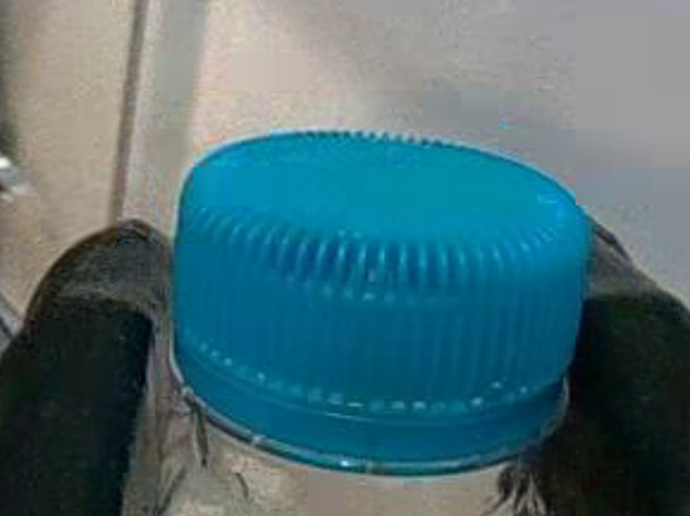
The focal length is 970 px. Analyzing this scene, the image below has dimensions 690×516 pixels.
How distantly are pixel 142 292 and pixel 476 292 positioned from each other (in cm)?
2.6

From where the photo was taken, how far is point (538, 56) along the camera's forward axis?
0.269m

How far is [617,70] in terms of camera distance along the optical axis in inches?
9.82

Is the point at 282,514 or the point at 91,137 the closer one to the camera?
the point at 282,514

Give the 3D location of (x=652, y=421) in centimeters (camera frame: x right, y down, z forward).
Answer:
(2.0, 1.1, 6.7)

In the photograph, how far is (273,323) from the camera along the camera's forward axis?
65 mm

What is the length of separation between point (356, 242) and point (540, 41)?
21.9cm

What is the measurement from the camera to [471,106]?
0.295 m

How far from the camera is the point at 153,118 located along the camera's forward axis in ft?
1.523

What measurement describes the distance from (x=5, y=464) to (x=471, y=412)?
31 mm

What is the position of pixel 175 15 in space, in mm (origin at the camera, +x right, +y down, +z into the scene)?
(-78, -110, 426)

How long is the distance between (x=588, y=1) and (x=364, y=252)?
211 mm

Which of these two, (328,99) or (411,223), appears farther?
(328,99)

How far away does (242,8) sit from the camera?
15.08 inches

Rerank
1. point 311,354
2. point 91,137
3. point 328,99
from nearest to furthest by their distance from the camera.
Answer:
point 311,354
point 328,99
point 91,137

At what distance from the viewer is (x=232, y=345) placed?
0.221ft

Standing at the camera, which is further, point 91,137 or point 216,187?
point 91,137

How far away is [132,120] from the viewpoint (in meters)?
0.484

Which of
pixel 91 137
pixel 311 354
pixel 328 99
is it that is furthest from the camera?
pixel 91 137

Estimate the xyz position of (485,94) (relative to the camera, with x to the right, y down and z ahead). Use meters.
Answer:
(0.041, -0.049, 0.290)

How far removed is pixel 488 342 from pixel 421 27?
255 mm

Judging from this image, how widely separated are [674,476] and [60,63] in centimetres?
51.6

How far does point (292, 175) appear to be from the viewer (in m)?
0.072
